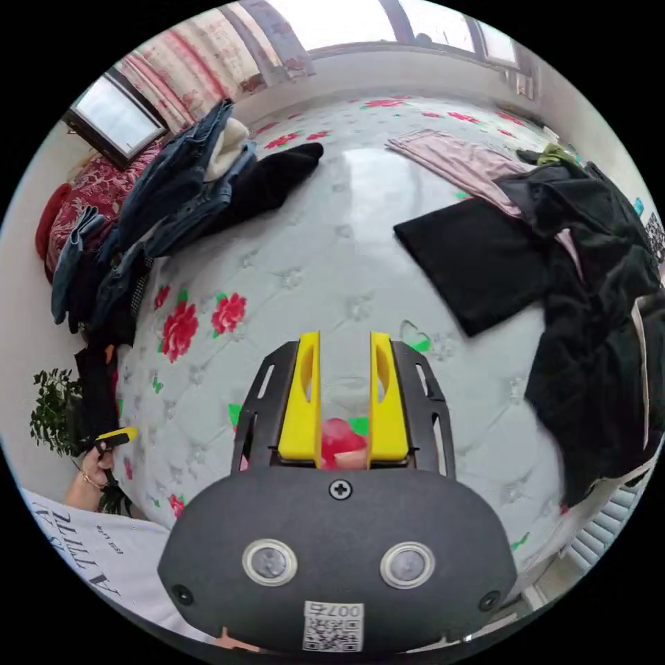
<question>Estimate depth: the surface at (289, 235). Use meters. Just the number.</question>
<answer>0.312</answer>
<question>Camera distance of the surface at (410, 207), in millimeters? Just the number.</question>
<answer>261</answer>
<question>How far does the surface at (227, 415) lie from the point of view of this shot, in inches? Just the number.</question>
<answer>9.8</answer>
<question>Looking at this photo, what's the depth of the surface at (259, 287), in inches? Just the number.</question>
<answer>11.6</answer>
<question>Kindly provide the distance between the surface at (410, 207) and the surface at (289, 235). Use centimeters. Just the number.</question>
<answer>21.4</answer>
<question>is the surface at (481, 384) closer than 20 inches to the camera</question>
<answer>Yes</answer>
